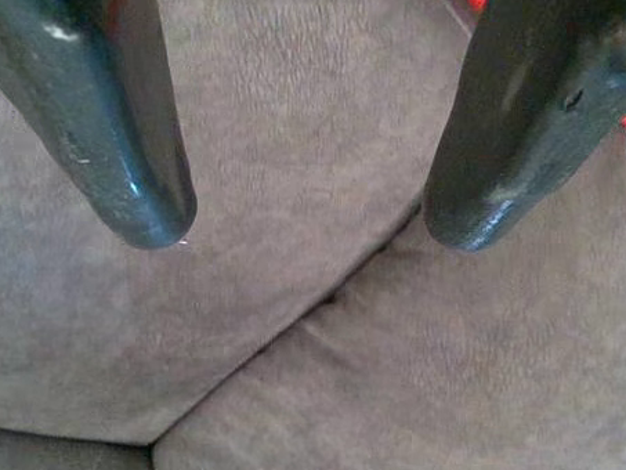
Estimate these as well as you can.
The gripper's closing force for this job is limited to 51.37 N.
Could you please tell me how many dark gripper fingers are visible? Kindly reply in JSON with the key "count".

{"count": 2}

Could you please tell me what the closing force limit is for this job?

The closing force limit is 51.37 N.

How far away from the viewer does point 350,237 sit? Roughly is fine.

It's roughly 39 cm from the lens.

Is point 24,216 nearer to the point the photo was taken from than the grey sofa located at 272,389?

Yes

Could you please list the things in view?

Gripper fingers, seamed upholstery, small red patches

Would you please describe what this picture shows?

Two dark, shiny gripper fingers reach down from the top of the view over a greyish-brown upholstered surface with dark seams.

